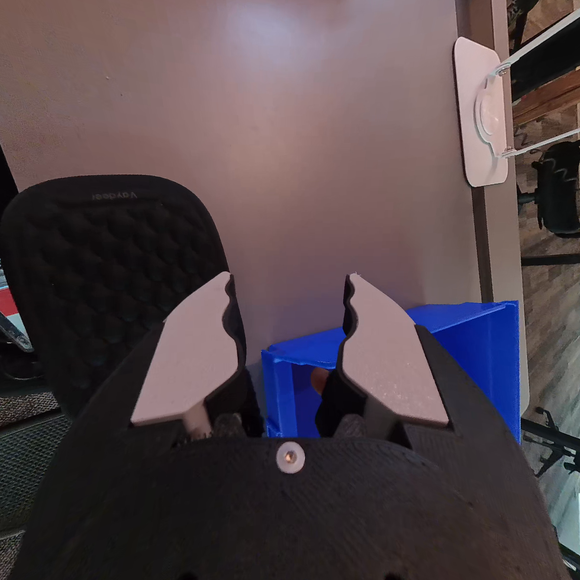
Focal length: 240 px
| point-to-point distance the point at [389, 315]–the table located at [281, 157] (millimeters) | 206 |
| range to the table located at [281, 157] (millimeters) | 239 |
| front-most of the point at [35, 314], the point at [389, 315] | point at [389, 315] |
